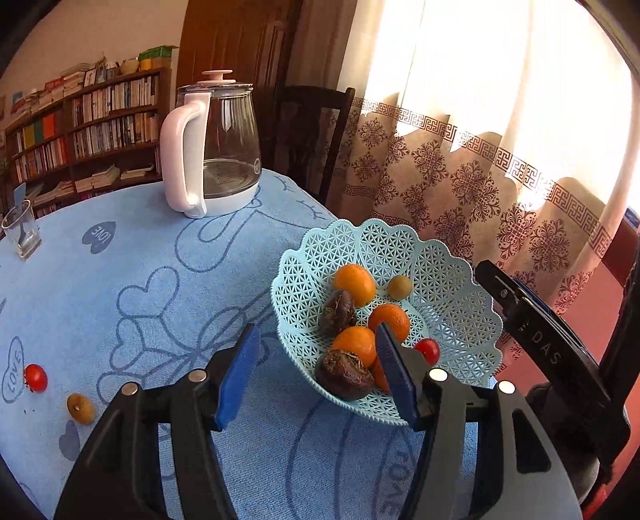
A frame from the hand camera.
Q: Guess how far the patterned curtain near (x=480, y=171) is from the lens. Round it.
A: ~56 cm
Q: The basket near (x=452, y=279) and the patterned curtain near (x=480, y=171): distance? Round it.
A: ~53 cm
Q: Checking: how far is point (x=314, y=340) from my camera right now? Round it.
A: ~20 cm
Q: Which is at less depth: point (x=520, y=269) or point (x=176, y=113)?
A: point (x=176, y=113)
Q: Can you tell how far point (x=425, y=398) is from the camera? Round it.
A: ~7 cm
